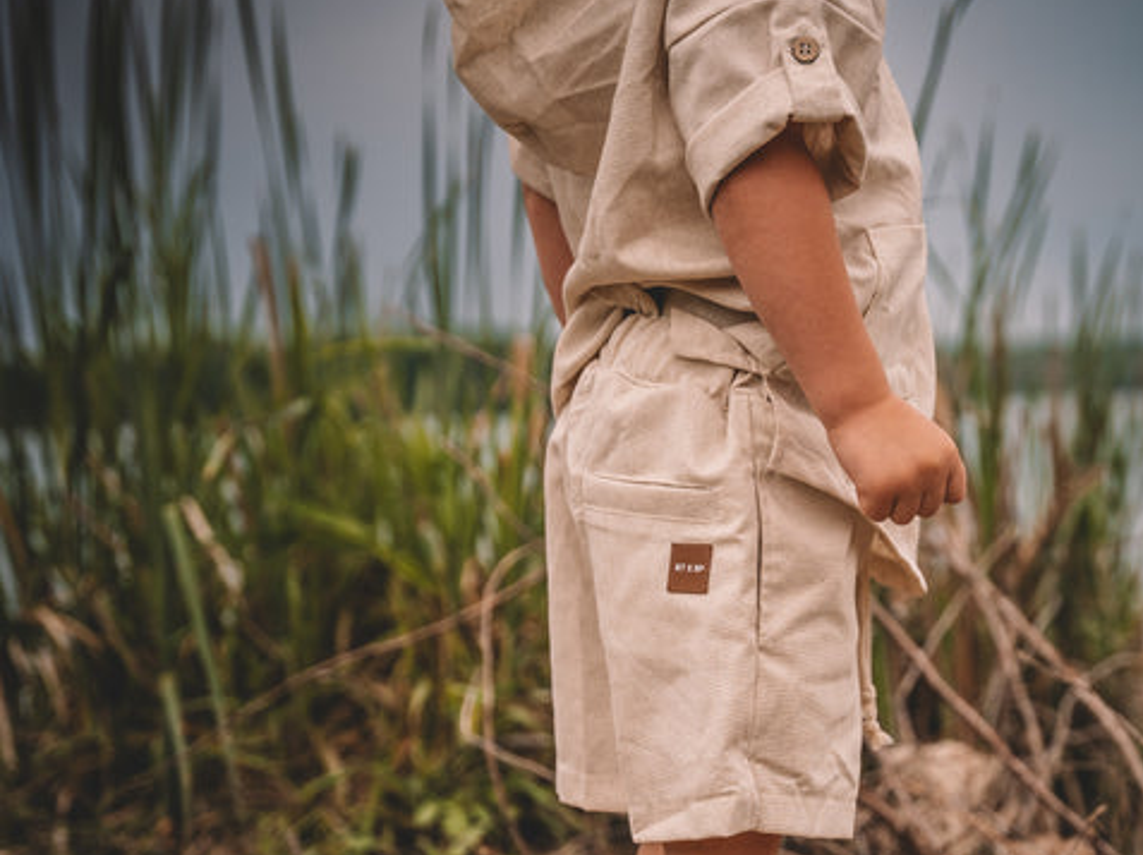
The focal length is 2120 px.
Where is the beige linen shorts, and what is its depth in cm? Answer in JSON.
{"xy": [703, 592], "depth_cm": 111.1}
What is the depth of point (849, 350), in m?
1.073
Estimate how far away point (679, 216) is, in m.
1.131
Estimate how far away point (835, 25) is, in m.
1.067
